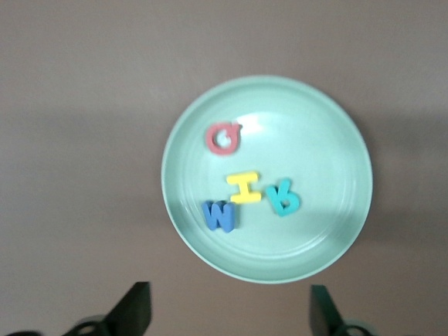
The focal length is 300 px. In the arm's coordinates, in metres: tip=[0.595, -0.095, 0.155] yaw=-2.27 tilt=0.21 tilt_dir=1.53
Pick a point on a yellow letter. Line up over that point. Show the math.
Yellow letter: at (246, 188)
Going straight down, the gripper lands at: (263, 217)
Offset right in the picture ≈ -0.016 m
Offset up in the picture ≈ 0.032 m
Picture right, in the arm's axes = (cos(yaw), sin(yaw)) = (cos(-2.27), sin(-2.27)) = (-0.644, -0.765)
Picture up, in the arm's axes = (-sin(yaw), cos(yaw)) = (0.765, -0.644)
Move = offset right × picture right + offset up × picture up = -0.016 × (-0.644, -0.765) + 0.032 × (0.765, -0.644) = (0.035, -0.008) m
Target = tip + move = (0.595, -0.095) + (0.035, -0.008) = (0.630, -0.103) m
Distance to move = √(0.035² + (-0.008)²) = 0.036 m
Lined up already (within 0.02 m)? 0.036 ≥ 0.02, so no
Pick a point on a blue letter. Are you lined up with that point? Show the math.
Blue letter: at (220, 215)
Going straight down, the gripper lands at: (263, 217)
Offset right in the picture ≈ -0.044 m
Offset up in the picture ≈ 0.002 m
Picture right, in the arm's axes = (cos(yaw), sin(yaw)) = (cos(-2.27), sin(-2.27)) = (-0.644, -0.765)
Picture up, in the arm's axes = (-sin(yaw), cos(yaw)) = (0.765, -0.644)
Move = offset right × picture right + offset up × picture up = -0.044 × (-0.644, -0.765) + 0.002 × (0.765, -0.644) = (0.030, 0.032) m
Target = tip + move = (0.595, -0.095) + (0.030, 0.032) = (0.625, -0.063) m
Distance to move = √(0.030² + 0.032²) = 0.044 m
Lined up (within 0.02 m)? 0.044 ≥ 0.02, so no
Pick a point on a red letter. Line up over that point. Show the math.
Red letter: at (224, 139)
Going straight down, the gripper lands at: (263, 217)
Offset right in the picture ≈ -0.039 m
Offset up in the picture ≈ 0.080 m
Picture right, in the arm's axes = (cos(yaw), sin(yaw)) = (cos(-2.27), sin(-2.27)) = (-0.644, -0.765)
Picture up, in the arm's axes = (-sin(yaw), cos(yaw)) = (0.765, -0.644)
Move = offset right × picture right + offset up × picture up = -0.039 × (-0.644, -0.765) + 0.080 × (0.765, -0.644) = (0.086, -0.022) m
Target = tip + move = (0.595, -0.095) + (0.086, -0.022) = (0.681, -0.117) m
Distance to move = √(0.086² + (-0.022)²) = 0.089 m
Lined up already (within 0.02 m)? 0.089 ≥ 0.02, so no
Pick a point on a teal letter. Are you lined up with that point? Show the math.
Teal letter: at (283, 198)
Going straight down, the gripper lands at: (263, 217)
Offset right in the picture ≈ 0.020 m
Offset up in the picture ≈ 0.022 m
Picture right, in the arm's axes = (cos(yaw), sin(yaw)) = (cos(-2.27), sin(-2.27)) = (-0.644, -0.765)
Picture up, in the arm's axes = (-sin(yaw), cos(yaw)) = (0.765, -0.644)
Move = offset right × picture right + offset up × picture up = 0.020 × (-0.644, -0.765) + 0.022 × (0.765, -0.644) = (0.004, -0.029) m
Target = tip + move = (0.595, -0.095) + (0.004, -0.029) = (0.599, -0.124) m
Distance to move = √(0.004² + (-0.029)²) = 0.029 m
Lined up (within 0.02 m)? 0.029 ≥ 0.02, so no
